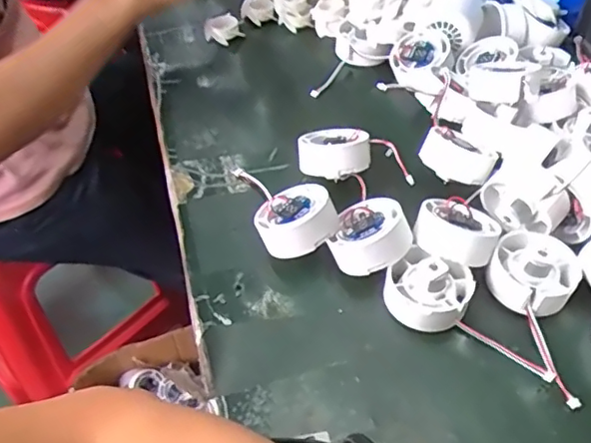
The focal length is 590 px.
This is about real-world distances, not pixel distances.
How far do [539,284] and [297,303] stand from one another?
157mm

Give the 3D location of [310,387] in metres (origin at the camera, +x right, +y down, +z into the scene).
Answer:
(0.009, 0.100, 0.353)

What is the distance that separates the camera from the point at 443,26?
0.54 meters

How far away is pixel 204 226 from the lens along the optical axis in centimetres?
43.7

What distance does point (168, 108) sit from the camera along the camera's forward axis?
552mm

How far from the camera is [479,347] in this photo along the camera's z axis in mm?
371

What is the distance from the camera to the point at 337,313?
1.275 ft

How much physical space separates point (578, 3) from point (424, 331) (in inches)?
15.32

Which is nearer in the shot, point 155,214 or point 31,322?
point 155,214

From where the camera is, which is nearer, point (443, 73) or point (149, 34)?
point (443, 73)

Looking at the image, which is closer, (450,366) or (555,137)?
(450,366)

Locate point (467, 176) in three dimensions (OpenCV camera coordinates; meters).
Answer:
(0.130, -0.034, 0.443)

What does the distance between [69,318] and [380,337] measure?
3.874 ft

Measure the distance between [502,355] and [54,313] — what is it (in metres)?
1.24

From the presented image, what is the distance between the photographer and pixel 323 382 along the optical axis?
35.4cm

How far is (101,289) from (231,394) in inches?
42.83

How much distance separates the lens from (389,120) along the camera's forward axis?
0.54 m

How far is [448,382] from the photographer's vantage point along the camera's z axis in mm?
360

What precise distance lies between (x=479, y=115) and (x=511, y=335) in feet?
0.62

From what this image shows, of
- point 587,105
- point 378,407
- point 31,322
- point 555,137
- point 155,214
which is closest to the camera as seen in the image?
point 378,407

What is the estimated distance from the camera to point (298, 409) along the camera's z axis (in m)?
0.34

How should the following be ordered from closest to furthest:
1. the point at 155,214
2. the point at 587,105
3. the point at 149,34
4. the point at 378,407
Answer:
the point at 378,407, the point at 587,105, the point at 149,34, the point at 155,214

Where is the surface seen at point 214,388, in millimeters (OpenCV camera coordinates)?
(-49, 100, 351)
